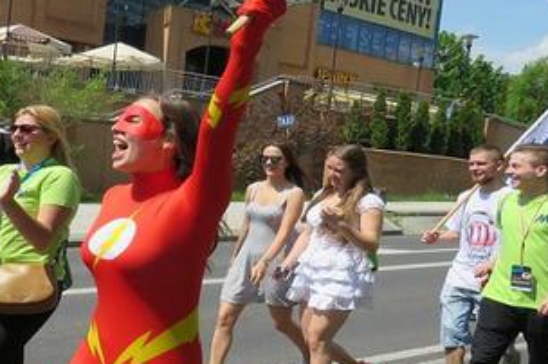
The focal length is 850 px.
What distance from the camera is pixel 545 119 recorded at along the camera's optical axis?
5.85 metres

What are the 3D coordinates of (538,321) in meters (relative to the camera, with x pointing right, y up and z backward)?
(1.54, -0.83, -5.30)

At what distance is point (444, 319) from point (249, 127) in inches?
739

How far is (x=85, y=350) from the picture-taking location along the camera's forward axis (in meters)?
2.78

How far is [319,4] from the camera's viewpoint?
143 ft

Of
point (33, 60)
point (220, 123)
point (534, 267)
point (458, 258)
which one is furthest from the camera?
point (33, 60)

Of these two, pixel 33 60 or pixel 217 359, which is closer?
pixel 217 359

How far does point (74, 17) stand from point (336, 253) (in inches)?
1206

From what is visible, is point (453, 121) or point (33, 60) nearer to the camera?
point (33, 60)

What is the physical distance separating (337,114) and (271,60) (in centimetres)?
1539

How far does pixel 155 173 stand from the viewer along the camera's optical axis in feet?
9.52

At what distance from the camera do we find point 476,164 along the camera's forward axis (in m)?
6.40

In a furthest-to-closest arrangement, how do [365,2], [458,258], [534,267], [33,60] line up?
[365,2] → [33,60] → [458,258] → [534,267]

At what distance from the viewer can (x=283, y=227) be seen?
595 cm

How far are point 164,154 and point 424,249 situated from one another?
14.3 m

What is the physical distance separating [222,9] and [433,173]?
14.2m

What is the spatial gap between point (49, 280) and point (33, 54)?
72.3 ft

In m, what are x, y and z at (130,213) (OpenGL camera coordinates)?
(-0.48, -0.11, -2.84)

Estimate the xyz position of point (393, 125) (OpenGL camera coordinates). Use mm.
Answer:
(4102, 1966, -30765)

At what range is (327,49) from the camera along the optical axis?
48732 mm

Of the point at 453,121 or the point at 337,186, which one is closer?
the point at 337,186

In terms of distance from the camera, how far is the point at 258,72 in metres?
42.5

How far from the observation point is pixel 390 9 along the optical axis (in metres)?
54.0
